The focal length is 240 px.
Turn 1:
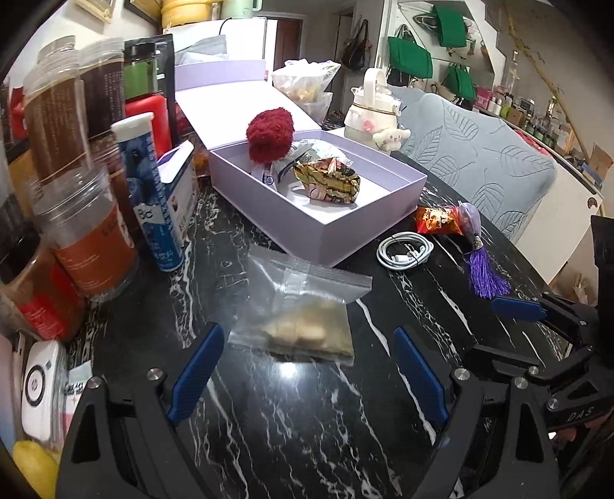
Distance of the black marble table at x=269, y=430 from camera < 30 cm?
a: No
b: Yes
b: Yes
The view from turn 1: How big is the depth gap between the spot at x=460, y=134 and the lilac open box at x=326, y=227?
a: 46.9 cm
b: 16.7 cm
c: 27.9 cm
c: 27.9 cm
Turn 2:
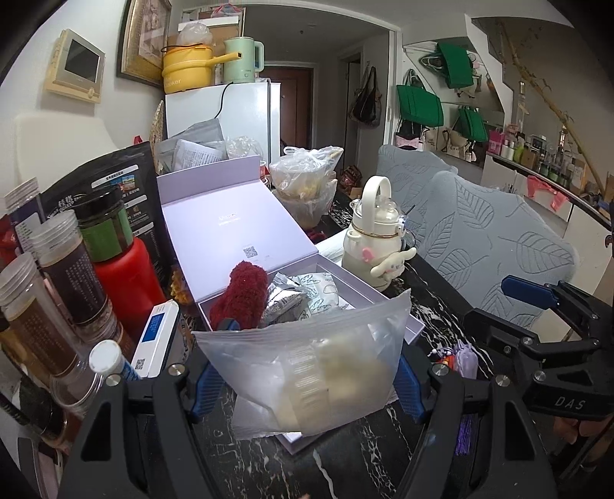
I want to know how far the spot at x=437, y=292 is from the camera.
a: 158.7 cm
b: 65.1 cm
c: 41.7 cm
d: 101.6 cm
c: 41.7 cm
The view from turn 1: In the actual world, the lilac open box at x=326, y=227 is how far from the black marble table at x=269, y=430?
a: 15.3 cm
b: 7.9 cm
a: 15.3 cm
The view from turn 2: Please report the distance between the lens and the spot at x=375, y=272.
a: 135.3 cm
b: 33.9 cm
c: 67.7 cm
b: 33.9 cm
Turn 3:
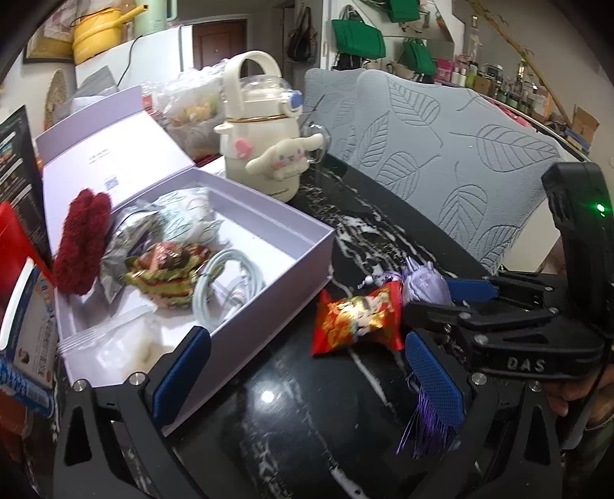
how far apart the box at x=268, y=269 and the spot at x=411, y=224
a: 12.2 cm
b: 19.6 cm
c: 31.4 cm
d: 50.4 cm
b: 19.6 cm
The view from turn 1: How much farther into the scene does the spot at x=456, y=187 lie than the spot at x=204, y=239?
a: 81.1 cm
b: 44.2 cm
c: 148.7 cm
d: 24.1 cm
d: 24.1 cm
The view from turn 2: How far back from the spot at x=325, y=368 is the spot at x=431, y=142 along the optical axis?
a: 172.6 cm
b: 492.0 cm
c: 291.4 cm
a: 172.6 cm
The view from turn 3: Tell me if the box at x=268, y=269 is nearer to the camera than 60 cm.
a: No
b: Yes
b: Yes
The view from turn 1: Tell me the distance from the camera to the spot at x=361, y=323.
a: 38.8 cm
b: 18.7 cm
b: 18.7 cm
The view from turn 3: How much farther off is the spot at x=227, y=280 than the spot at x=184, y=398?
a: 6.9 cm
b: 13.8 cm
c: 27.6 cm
b: 13.8 cm
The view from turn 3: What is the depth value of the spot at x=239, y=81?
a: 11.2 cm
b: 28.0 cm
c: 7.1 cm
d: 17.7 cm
d: 17.7 cm
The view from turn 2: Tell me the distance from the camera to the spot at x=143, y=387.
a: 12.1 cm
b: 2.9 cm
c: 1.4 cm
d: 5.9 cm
d: 5.9 cm
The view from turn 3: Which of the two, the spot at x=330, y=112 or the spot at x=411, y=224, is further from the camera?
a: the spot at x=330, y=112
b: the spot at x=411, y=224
a: the spot at x=330, y=112
